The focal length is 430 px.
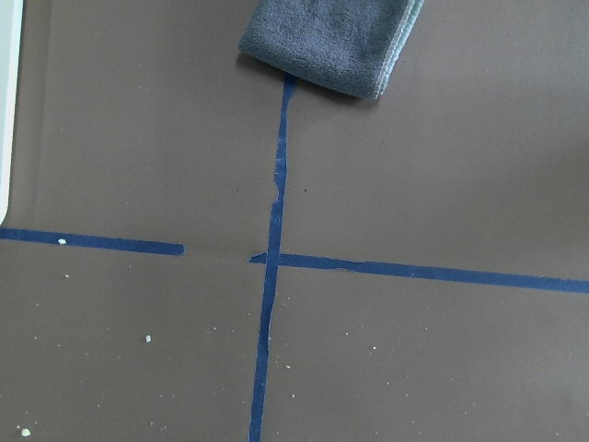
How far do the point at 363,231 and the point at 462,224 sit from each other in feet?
0.259

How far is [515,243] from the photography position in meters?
0.338

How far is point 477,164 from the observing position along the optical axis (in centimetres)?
33.9

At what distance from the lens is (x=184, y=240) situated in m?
0.345

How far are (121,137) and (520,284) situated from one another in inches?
13.46

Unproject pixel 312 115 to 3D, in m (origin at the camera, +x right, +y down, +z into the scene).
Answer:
(0.014, -0.084, 0.343)

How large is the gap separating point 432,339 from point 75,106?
13.56 inches

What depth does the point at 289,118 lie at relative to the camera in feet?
1.126

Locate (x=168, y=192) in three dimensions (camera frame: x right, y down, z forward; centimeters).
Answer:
(-10.3, -2.2, 34.5)

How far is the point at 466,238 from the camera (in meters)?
0.339

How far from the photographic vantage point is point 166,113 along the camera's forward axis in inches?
13.63

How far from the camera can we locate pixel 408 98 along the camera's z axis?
1.119 feet

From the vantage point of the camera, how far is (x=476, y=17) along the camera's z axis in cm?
34.1

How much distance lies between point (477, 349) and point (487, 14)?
10.55 inches

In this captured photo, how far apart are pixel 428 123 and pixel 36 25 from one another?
33.1 cm

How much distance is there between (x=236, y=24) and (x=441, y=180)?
20.8 centimetres

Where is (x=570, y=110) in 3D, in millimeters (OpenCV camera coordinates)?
(218, -87, 338)

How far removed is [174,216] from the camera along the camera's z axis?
34.5 centimetres
